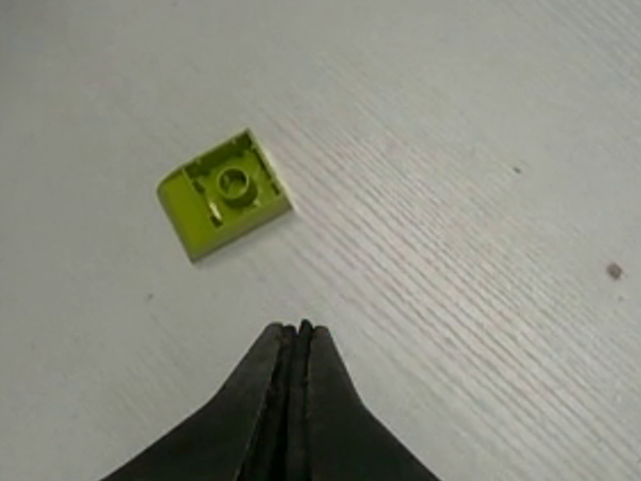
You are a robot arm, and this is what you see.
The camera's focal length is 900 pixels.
The actual distance between the point at (370, 101) and the point at (366, 124) is close to 0.4 inches.
The point at (67, 185) appears at a camera distance of 15.1 inches.
distance from the point at (112, 411) to the point at (215, 363) is roughly 1.8 inches
Measured from the camera, the point at (366, 124) is 14.7 inches away.
